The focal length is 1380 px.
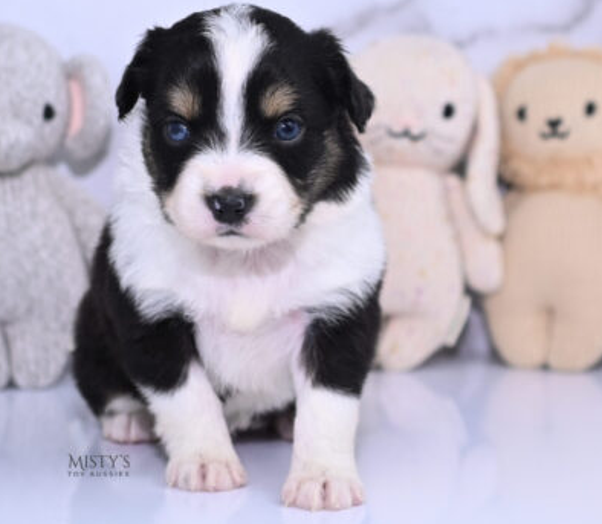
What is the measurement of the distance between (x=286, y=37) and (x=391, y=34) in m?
1.09

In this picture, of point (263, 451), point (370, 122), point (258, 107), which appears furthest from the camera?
point (370, 122)

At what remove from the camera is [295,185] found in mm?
1828

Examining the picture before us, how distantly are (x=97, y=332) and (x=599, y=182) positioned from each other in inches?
44.7

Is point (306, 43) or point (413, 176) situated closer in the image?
point (306, 43)

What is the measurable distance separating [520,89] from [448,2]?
0.91 ft

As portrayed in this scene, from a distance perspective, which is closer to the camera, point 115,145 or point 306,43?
point 306,43

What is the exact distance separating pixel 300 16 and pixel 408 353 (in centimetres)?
73

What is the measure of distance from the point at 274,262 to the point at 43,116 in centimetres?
77

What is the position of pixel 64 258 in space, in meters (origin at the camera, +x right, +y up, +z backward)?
(-0.44, 0.01, -2.58)

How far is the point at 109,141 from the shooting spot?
108 inches

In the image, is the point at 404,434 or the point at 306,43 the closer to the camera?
the point at 306,43

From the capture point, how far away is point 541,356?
9.22 feet

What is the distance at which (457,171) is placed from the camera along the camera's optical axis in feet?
9.65

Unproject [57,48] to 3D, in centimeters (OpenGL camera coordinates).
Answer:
(-48, 43, -271)

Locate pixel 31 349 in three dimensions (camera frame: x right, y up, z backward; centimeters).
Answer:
(-51, -16, -259)

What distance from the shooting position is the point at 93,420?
2.37 m

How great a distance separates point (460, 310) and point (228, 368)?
2.95 feet

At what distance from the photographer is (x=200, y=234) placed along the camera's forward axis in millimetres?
1763

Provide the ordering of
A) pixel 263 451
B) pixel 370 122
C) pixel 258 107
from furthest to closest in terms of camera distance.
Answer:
1. pixel 370 122
2. pixel 263 451
3. pixel 258 107

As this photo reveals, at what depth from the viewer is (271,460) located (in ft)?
6.97

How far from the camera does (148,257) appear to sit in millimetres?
1971

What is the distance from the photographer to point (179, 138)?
1828 mm
